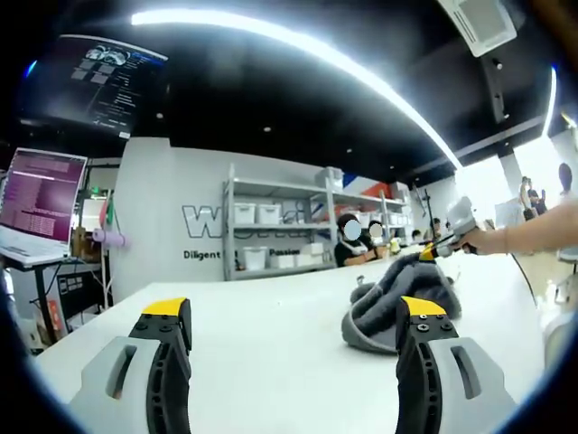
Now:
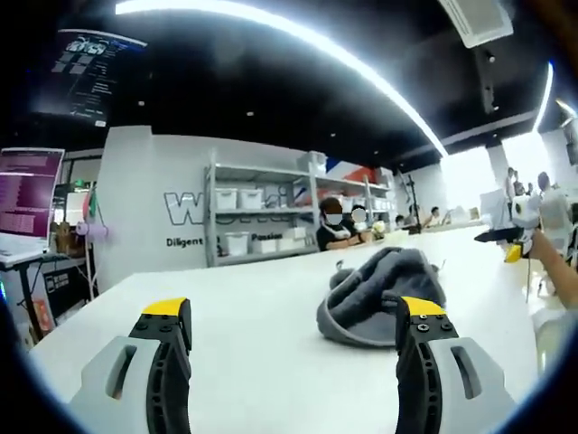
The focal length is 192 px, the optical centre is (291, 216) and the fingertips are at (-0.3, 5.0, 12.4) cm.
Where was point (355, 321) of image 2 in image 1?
[377, 331]
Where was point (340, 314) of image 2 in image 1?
[364, 324]
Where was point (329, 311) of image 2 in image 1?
[353, 321]
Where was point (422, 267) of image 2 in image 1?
[438, 279]
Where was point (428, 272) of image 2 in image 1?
[444, 284]
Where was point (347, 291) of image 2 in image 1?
[369, 303]
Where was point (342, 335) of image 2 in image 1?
[365, 343]
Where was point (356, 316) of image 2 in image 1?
[378, 326]
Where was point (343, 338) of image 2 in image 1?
[367, 346]
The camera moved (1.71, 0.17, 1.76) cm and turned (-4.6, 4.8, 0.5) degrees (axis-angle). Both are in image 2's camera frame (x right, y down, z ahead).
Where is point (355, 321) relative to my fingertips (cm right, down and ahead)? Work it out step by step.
Match in image 1: (377, 331)
Lens distortion: too large to triangulate
Depth by eye ≈ 22.8 cm
Right of the camera ≈ 8.8 cm
Down from the camera ≈ 14.6 cm
Offset = (right, down, depth) - fingertips = (8.8, 14.6, 22.8) - (-0.3, 5.0, 12.4) = (9.1, 9.6, 10.4) cm
Between the fingers? no
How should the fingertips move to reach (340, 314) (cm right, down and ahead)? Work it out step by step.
Match in image 1: (364, 324)
Lens distortion: too large to triangulate
Depth by eye ≈ 23.0 cm
Right of the camera ≈ 6.6 cm
Down from the camera ≈ 13.2 cm
Offset = (right, down, depth) - fingertips = (6.6, 13.2, 23.0) - (-0.3, 5.0, 12.4) = (6.9, 8.2, 10.6) cm
Between the fingers? no
